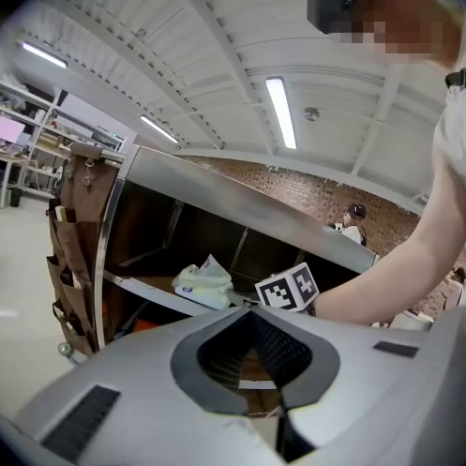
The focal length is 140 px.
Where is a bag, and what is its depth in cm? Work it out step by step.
Position in the image: (201, 284)
Opposite edges: (192, 300), (224, 269)
Apparent size = sqrt((224 - 192)**2 + (300 - 269)**2) = 45 px
Real size ~ 11.0 cm
Depth = focal length * real size / apparent size = 140 * 11.0 / 45 = 34.2 cm
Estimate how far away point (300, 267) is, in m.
0.221
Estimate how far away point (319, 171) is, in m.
2.193
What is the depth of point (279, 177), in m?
2.478
